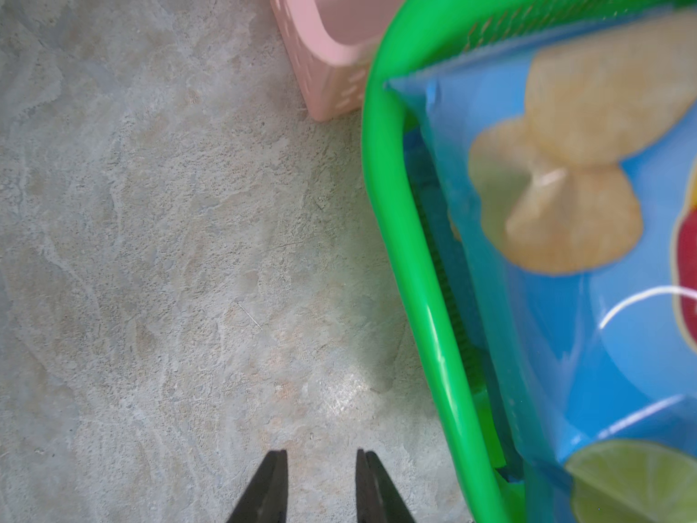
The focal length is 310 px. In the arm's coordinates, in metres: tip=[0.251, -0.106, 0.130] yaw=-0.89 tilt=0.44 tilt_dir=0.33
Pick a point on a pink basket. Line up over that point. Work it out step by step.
Pink basket: at (309, 25)
Where the gripper would land: (298, 351)
Gap right in the image ≈ -0.001 m
Gap up in the image ≈ 0.141 m
Image right, in the arm's axes = (cos(yaw), sin(yaw)) = (cos(-0.89), sin(-0.89)) = (0.629, -0.777)
Image up, in the arm's axes = (-sin(yaw), cos(yaw)) = (0.777, 0.629)
Move = gap right · image right + gap up · image up = -0.001 · (0.629, -0.777) + 0.141 · (0.777, 0.629) = (0.109, 0.089) m
New position = tip + move = (0.251, -0.106) + (0.109, 0.089) = (0.360, -0.017) m
Length of the move = √(0.109² + 0.089²) = 0.141 m
Lined up already (within 0.02 m)? 0.141 ≥ 0.02, so no
